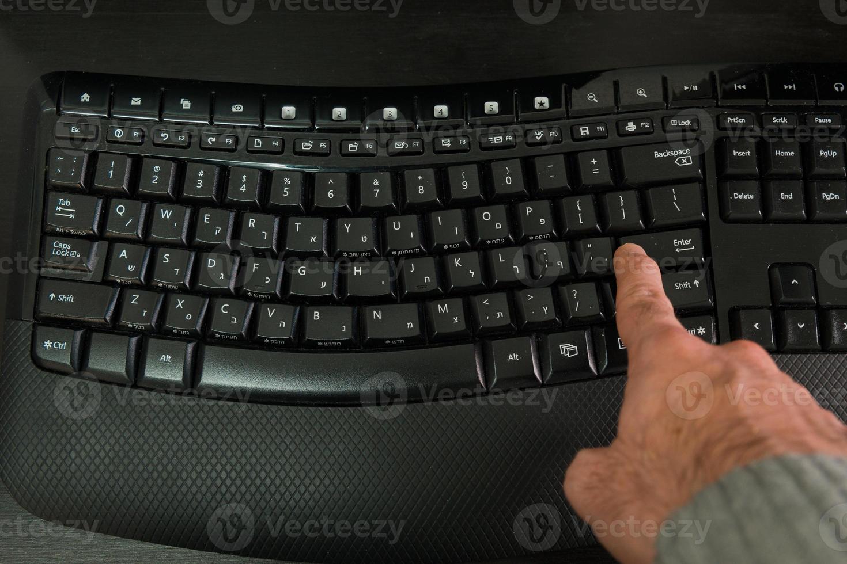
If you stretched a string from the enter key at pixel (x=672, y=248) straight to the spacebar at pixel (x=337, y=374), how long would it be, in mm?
Approximately 154 mm
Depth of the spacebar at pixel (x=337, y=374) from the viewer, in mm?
Approximately 370 mm
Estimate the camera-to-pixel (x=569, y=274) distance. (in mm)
Approximately 374 mm
